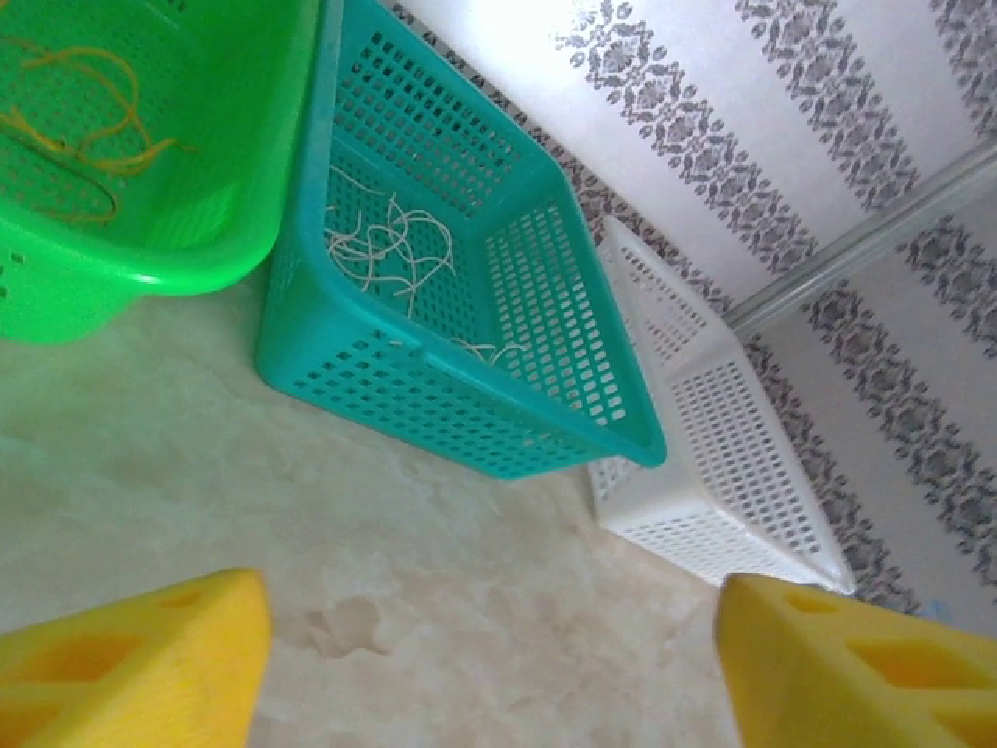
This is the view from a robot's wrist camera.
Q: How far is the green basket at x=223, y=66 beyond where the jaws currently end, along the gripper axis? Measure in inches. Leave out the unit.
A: 15.4
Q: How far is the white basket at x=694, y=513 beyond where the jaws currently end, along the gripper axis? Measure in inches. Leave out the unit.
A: 10.5
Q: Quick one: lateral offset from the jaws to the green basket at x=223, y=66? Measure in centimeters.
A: 18.3 left
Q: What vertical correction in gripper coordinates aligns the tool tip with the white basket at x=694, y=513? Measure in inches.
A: 7.6 down
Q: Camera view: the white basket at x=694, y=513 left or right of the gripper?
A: right
